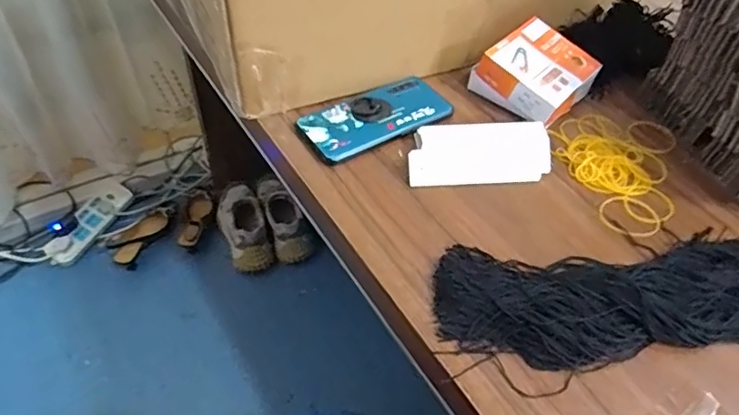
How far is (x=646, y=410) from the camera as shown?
38.4cm

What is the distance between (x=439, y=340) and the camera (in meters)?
0.414

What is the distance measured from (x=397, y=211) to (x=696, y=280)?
0.249m

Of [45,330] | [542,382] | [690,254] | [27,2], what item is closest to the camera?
[542,382]

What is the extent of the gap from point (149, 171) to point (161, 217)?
0.523 feet

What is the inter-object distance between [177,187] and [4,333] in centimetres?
52.3

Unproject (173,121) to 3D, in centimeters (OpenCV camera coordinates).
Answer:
(-51.7, -22.7, 144.6)

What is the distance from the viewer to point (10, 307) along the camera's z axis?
1241mm

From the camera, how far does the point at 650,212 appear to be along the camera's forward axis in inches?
20.20

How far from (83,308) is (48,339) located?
0.091m

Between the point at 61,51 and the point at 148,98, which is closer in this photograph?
the point at 61,51

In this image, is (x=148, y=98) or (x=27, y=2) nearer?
(x=27, y=2)

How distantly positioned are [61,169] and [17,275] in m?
0.269

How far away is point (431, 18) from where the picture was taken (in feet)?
1.898

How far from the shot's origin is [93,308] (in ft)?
4.157

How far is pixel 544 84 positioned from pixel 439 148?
0.141 metres

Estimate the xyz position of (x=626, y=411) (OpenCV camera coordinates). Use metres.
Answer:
(0.179, 0.143, 0.383)

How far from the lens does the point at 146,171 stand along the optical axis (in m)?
1.482

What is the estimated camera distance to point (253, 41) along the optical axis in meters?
0.506

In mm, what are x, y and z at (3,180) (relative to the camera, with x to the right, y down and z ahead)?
(-816, -60, 1222)

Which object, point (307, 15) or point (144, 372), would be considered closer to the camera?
point (307, 15)

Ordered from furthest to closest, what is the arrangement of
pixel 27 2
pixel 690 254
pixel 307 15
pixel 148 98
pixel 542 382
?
1. pixel 148 98
2. pixel 27 2
3. pixel 307 15
4. pixel 690 254
5. pixel 542 382

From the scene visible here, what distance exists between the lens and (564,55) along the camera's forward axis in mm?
608
